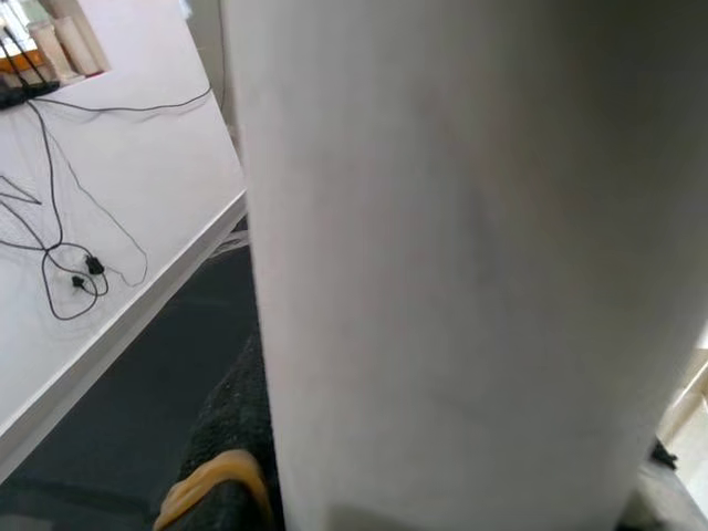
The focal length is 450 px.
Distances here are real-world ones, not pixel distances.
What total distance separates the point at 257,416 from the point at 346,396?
1.8 centimetres

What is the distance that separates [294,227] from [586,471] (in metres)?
0.051

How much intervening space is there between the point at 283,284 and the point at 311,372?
13 mm

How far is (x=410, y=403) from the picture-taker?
0.194 ft

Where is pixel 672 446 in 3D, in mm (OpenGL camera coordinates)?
(182, -106, -254)

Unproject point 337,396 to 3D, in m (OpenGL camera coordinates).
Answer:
(-0.002, -0.019, -0.061)

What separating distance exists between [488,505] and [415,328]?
30 millimetres

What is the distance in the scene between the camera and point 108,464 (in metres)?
0.326

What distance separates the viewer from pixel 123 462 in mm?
324

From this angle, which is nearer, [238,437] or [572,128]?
[572,128]

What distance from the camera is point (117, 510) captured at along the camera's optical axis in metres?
0.293

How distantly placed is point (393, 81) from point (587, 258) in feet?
0.097

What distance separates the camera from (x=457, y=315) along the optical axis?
5.4 centimetres

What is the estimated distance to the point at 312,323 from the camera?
60mm

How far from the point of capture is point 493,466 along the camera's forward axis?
0.060 m

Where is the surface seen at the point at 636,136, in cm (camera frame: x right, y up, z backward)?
(2.9, 1.3, -4.5)

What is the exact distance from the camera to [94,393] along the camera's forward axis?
1.290 feet

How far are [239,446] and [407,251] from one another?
0.039 metres

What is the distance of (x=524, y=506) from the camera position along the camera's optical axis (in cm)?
6.3
